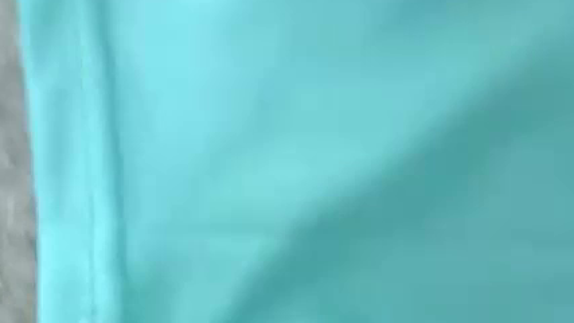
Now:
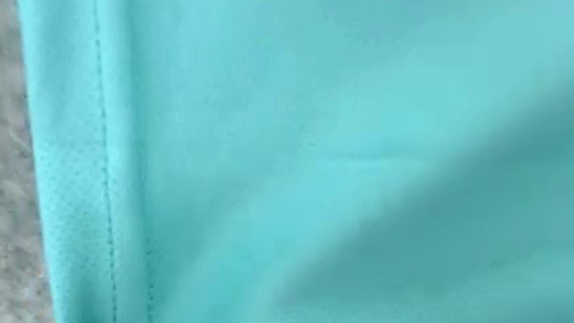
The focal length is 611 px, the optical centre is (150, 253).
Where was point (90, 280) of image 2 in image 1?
out of view
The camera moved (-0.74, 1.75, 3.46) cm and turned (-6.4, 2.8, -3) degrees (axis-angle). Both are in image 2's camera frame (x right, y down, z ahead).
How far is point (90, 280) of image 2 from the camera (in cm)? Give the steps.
In image 1: out of view, so can't triangulate
Estimated depth ≈ 12.1 cm
